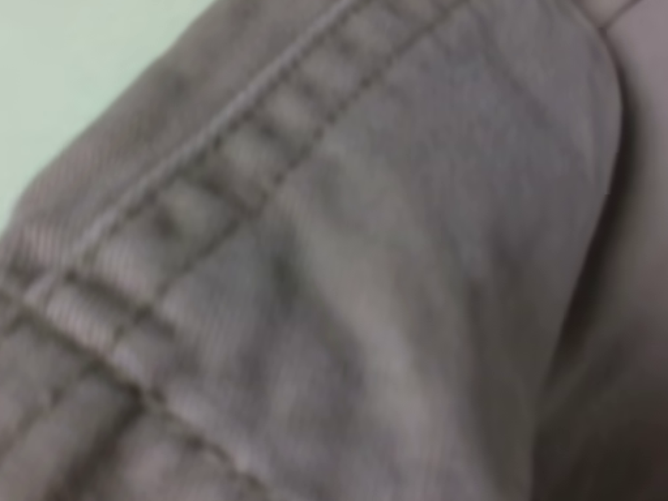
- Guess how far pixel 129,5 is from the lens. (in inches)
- approx. 8.4 inches
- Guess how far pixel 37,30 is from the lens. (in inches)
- approx. 8.6 inches
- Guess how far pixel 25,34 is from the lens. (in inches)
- approx. 8.6 inches
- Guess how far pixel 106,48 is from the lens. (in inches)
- approx. 8.5 inches
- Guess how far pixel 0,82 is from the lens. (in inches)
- approx. 8.7 inches
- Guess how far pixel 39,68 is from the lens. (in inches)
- approx. 8.6 inches
